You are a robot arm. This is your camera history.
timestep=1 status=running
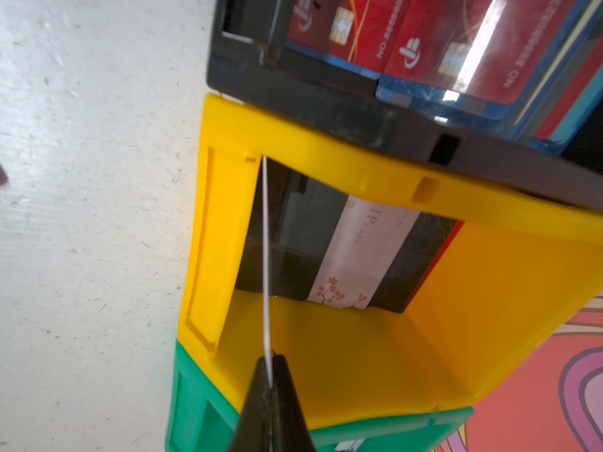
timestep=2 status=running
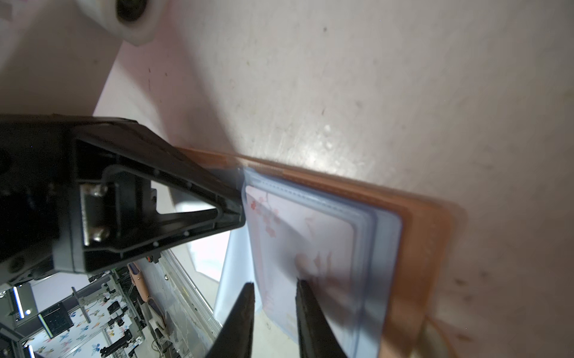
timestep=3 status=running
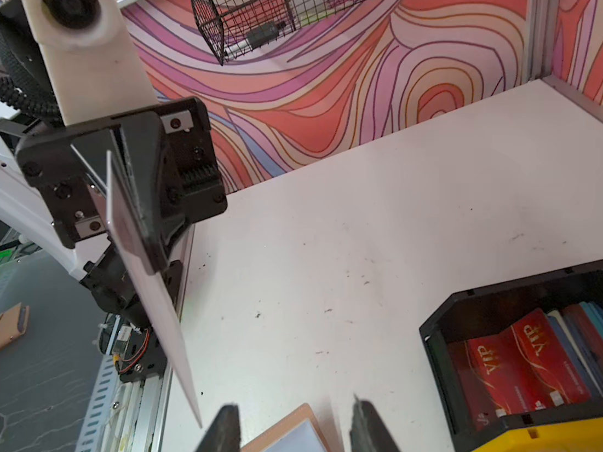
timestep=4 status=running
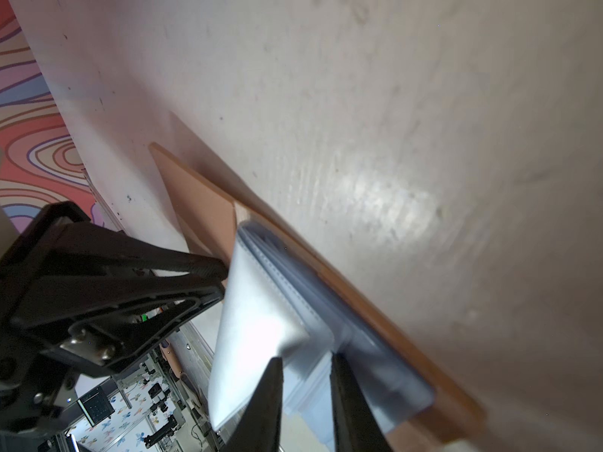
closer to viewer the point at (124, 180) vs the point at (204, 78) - the point at (204, 78)
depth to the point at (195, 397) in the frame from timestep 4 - 62.7 centimetres
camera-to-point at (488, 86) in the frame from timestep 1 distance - 11.7 centimetres
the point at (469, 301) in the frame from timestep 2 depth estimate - 6.4 centimetres
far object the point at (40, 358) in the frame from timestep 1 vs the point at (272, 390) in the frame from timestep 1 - the point at (40, 358) in the frame from timestep 1
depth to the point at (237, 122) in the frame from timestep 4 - 8.8 centimetres
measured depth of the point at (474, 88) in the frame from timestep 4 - 4.2 centimetres
